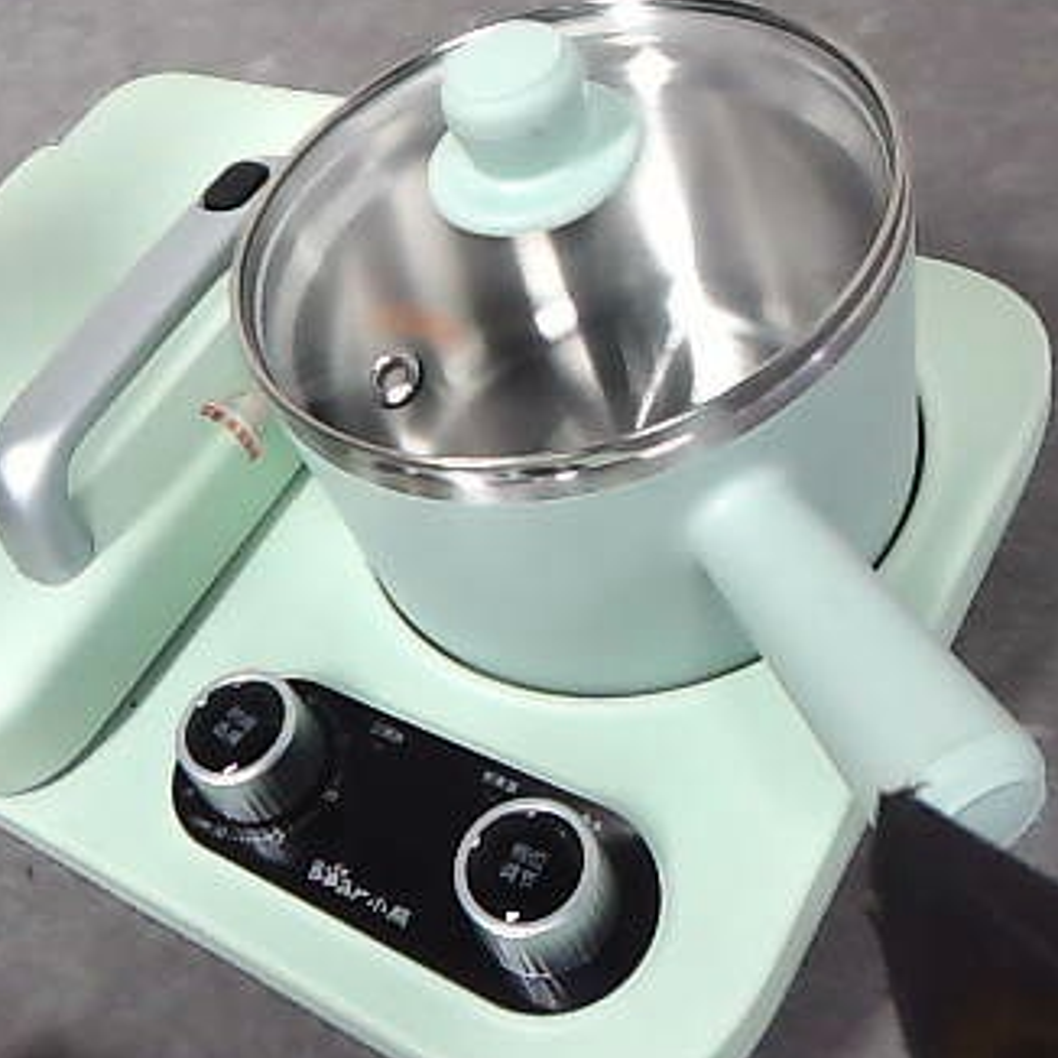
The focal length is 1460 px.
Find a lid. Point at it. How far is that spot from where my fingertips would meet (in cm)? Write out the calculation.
Where the fingertips would meet: at (433, 846), depth ≈ 12.3 cm
Lid: at (572, 248), depth ≈ 31.5 cm
Forward = object depth - fingertip depth = 31.5 - 12.3 = 19.2 cm
Right of the fingertips ≈ 3.1 cm
Down from the fingertips ≈ -8.3 cm
Straight-line distance = √(forward² + right² + down²) = √(19.2² + 3.1² + (-8.3)²) = 21.1 cm
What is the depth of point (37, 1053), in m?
0.407
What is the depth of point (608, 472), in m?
0.292
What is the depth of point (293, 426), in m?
0.324
